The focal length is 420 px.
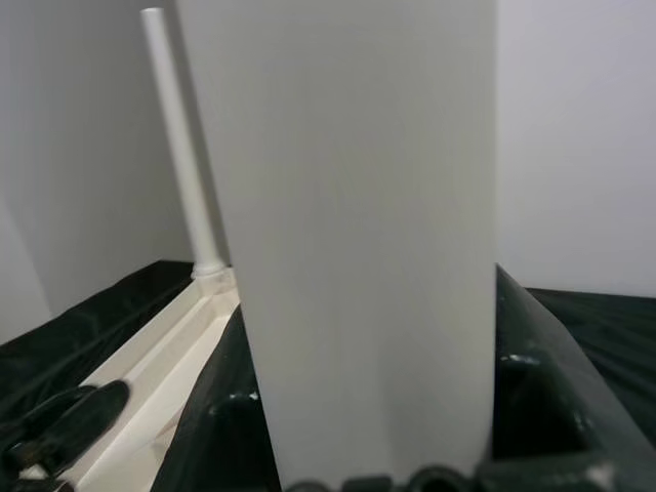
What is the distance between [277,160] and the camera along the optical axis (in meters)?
0.062

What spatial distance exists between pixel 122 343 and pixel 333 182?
552mm

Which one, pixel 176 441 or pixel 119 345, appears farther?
pixel 119 345

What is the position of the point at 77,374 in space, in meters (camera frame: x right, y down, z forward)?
(-0.277, 0.148, 0.458)

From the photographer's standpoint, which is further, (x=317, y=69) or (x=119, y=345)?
(x=119, y=345)

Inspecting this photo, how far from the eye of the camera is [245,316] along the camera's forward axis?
0.060 metres

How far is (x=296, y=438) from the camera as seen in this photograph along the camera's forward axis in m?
0.061

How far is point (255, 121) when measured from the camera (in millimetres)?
60

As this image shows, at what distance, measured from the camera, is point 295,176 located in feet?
0.204

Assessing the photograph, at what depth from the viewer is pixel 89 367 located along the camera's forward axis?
0.475m

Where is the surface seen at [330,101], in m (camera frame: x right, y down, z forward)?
(0.000, -0.020, 0.060)

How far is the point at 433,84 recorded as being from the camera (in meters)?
0.061

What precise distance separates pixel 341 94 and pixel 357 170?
1.1 centimetres

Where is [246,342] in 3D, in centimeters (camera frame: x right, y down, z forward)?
(-1.3, 1.6, 6.7)

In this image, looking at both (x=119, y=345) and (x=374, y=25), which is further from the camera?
(x=119, y=345)

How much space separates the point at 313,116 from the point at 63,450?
0.278m

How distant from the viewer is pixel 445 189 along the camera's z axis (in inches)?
2.51

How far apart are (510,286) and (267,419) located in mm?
49

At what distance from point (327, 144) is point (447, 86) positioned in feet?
0.064

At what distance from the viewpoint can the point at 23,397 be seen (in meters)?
0.415
